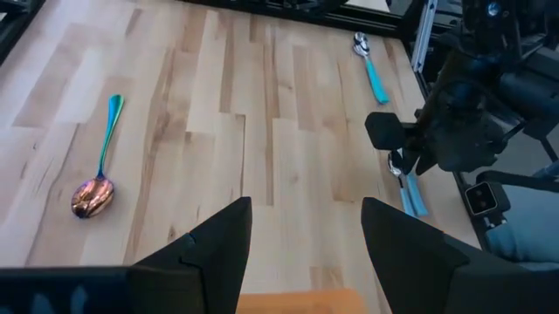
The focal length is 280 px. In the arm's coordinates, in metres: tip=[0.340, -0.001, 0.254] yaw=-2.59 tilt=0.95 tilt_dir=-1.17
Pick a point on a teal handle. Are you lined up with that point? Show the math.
Teal handle: pixel (117, 99)
Going straight down, the gripper lands at: (246, 298)
Error right in the picture: about -0.213 m
Error up in the picture: about 0.263 m
Picture right, in the arm's axes = (cos(yaw), sin(yaw)) = (cos(-2.59), sin(-2.59)) = (-0.852, -0.524)
Picture up, in the arm's axes = (-sin(yaw), cos(yaw)) = (0.524, -0.852)
Move = error right * picture right + error up * picture up = -0.213 * (-0.852, -0.524) + 0.263 * (0.524, -0.852) = (0.319, -0.112) m
New position = tip + move = (0.340, -0.001) + (0.319, -0.112) = (0.659, -0.113) m
Length of the move = sqrt(0.319^2 + (-0.112)^2) = 0.338 m
Lined up (within 0.02 m)? 0.338 >= 0.02, so no
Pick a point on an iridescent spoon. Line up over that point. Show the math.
Iridescent spoon: pixel (92, 197)
Going straight down, the gripper lands at: (246, 298)
Error right in the picture: about -0.189 m
Error up in the picture: about 0.099 m
Picture right, in the arm's axes = (cos(yaw), sin(yaw)) = (cos(-2.59), sin(-2.59)) = (-0.852, -0.524)
Picture up, in the arm's axes = (-sin(yaw), cos(yaw)) = (0.524, -0.852)
Move = error right * picture right + error up * picture up = -0.189 * (-0.852, -0.524) + 0.099 * (0.524, -0.852) = (0.213, 0.015) m
New position = tip + move = (0.340, -0.001) + (0.213, 0.015) = (0.553, 0.014) m
Length of the move = sqrt(0.213^2 + 0.015^2) = 0.214 m
Lined up to begin with (within 0.02 m)? 0.214 >= 0.02, so no
